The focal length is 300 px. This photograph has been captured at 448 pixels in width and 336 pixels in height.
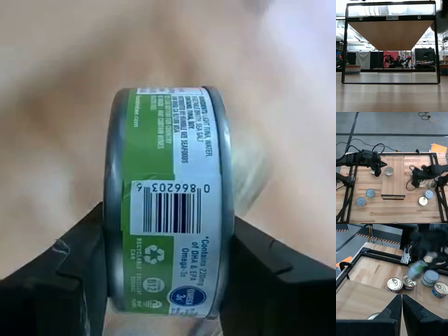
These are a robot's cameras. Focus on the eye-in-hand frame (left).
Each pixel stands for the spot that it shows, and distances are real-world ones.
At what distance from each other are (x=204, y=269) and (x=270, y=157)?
29.1 centimetres

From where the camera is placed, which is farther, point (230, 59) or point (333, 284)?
point (230, 59)

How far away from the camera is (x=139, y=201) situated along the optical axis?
0.077 m

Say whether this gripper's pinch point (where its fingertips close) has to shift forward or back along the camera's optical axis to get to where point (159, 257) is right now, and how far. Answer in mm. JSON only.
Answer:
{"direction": "back", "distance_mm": 31}

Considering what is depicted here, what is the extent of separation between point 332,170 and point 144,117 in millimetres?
337

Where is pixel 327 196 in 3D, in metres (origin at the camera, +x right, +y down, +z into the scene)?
(0.178, 0.032, 0.363)

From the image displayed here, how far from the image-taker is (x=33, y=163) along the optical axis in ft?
0.986

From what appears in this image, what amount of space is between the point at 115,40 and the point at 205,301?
30.1 centimetres

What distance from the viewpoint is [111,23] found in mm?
322

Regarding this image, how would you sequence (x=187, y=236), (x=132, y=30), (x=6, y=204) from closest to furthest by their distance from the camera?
(x=187, y=236)
(x=6, y=204)
(x=132, y=30)

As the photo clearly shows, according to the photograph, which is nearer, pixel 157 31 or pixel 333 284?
pixel 333 284

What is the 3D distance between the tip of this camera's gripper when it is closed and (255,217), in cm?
25.8

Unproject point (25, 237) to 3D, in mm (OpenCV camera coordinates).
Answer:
(-146, 71, 297)

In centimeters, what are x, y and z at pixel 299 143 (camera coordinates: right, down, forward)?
(14.6, -2.8, 35.8)

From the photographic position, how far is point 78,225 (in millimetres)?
81

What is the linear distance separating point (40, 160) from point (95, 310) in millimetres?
262

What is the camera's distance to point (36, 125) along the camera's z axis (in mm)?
302

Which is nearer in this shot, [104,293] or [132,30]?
[104,293]

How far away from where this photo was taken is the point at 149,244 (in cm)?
7.8

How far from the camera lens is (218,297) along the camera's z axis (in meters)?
0.086

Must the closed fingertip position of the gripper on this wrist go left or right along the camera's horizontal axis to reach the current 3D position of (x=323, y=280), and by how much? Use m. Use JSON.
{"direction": "right", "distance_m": 0.027}

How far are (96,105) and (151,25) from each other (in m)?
0.108

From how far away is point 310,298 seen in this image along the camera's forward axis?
0.054 metres

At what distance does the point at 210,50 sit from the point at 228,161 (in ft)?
0.957

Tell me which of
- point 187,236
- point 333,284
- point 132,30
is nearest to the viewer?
point 333,284

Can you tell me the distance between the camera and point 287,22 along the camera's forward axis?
1.184ft

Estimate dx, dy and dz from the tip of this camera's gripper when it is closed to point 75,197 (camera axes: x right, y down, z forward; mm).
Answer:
(-94, 13, 198)
